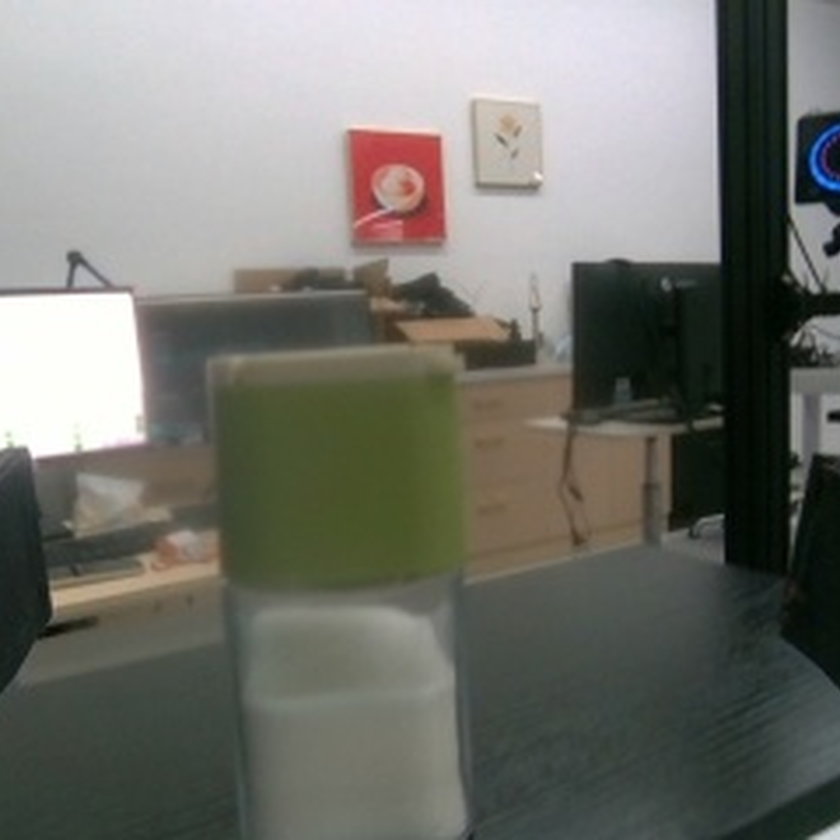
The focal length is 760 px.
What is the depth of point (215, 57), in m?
3.029
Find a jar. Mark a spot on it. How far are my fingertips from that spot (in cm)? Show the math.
Where the fingertips would meet: pixel (398, 471), depth: about 11.4 cm
Jar: pixel (344, 579), depth: about 17.1 cm
Forward = object depth - fingertip depth = 17.1 - 11.4 = 5.7 cm
Right of the fingertips: about -0.7 cm
Down from the fingertips: about 2.8 cm
Total distance = sqrt(forward^2 + right^2 + down^2) = sqrt(5.7^2 + (-0.7)^2 + 2.8^2) = 6.4 cm
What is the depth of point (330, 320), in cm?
172.9
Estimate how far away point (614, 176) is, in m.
3.857
